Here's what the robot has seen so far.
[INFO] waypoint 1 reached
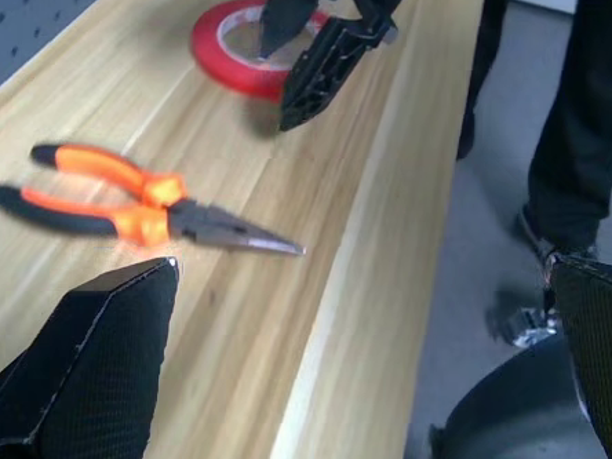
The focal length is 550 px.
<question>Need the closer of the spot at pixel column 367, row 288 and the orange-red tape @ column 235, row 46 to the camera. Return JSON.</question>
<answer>{"value": "spot at pixel column 367, row 288"}</answer>
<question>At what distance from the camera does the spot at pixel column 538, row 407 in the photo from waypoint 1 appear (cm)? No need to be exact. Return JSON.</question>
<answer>{"value_cm": 38}</answer>
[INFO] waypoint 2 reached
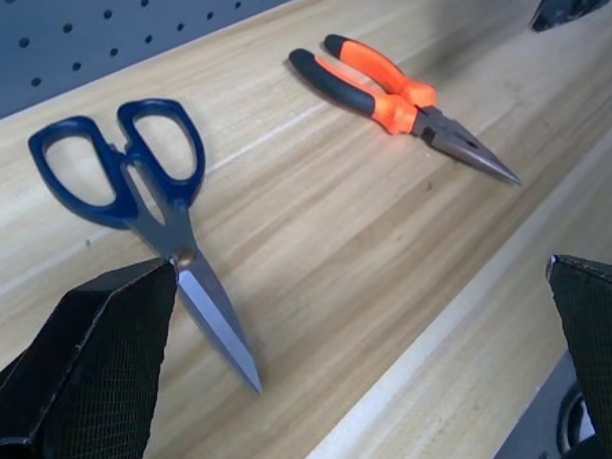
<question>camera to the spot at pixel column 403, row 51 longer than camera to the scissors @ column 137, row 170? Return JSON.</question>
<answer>{"value": true}</answer>
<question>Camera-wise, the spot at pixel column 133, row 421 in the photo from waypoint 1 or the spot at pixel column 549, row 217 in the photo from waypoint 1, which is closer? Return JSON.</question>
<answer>{"value": "spot at pixel column 133, row 421 in the photo from waypoint 1"}</answer>
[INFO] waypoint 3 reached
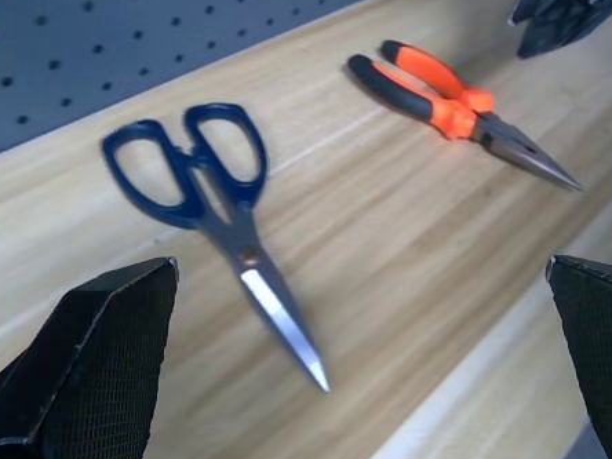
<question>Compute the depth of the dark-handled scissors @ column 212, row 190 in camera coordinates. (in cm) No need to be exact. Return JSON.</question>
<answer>{"value_cm": 28}</answer>
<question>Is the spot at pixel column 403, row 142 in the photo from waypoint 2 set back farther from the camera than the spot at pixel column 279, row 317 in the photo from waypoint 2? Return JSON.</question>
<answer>{"value": true}</answer>
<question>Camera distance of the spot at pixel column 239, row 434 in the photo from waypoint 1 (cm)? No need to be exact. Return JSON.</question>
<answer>{"value_cm": 23}</answer>
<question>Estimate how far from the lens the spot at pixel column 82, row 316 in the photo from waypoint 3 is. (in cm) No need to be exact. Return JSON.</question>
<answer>{"value_cm": 7}</answer>
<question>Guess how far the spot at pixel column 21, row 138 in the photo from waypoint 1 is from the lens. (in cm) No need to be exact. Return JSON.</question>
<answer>{"value_cm": 31}</answer>
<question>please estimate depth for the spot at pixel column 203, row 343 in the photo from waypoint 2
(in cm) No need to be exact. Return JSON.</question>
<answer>{"value_cm": 23}</answer>
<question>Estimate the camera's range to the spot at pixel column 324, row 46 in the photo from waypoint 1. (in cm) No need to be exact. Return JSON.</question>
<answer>{"value_cm": 29}</answer>
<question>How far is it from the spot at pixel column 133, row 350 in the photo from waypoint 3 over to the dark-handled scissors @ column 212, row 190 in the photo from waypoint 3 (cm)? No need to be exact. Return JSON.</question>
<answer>{"value_cm": 20}</answer>
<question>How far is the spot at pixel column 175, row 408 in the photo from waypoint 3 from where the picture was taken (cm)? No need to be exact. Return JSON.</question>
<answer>{"value_cm": 21}</answer>
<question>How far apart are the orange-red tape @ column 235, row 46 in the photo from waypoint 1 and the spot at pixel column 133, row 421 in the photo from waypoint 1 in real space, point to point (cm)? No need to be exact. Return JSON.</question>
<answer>{"value_cm": 35}</answer>
